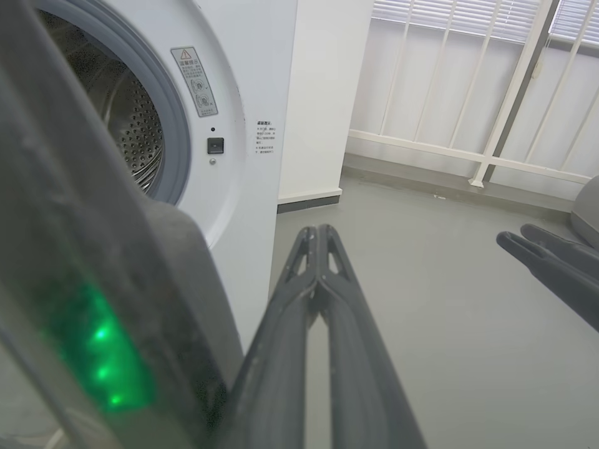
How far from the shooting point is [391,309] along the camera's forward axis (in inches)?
33.91

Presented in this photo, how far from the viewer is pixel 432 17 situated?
1.303m

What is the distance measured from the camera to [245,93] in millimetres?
394

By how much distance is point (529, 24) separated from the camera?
1.163 metres

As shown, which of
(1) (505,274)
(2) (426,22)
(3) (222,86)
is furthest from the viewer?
(2) (426,22)

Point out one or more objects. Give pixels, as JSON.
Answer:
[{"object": "perforated steel drum", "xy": [126, 125]}]

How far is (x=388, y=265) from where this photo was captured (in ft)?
3.395

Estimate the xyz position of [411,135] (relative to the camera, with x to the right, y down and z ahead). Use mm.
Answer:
(610, -489, 1619)

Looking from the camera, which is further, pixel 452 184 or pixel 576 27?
pixel 452 184

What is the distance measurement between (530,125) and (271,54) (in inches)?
59.50

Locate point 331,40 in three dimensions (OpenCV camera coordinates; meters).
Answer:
(0.111, -0.646, 1.046)

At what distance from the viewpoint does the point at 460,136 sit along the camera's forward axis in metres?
1.508

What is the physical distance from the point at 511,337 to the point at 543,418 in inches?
9.07

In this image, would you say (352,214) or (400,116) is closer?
(352,214)

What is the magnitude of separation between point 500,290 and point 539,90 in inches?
38.71

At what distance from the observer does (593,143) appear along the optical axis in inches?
50.27

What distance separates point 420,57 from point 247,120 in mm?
1371

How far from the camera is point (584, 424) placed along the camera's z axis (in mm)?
601
